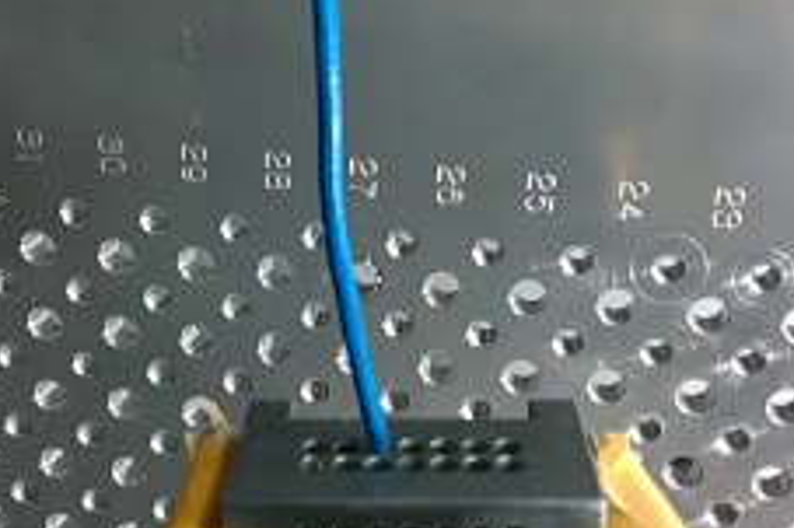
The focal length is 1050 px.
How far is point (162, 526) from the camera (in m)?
0.282
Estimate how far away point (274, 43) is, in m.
0.230
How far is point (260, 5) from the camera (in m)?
0.227
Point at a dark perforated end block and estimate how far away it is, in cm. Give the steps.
Pixel: (466, 508)
Opposite edges: (229, 493), (599, 493)
Span in pixels = 599 − 229 = 370 px
Physical span ≈ 4.0 cm
Distance from the camera = focal length × physical span ÷ span in pixels = 1050 × 4.0 ÷ 370 = 11.4 cm
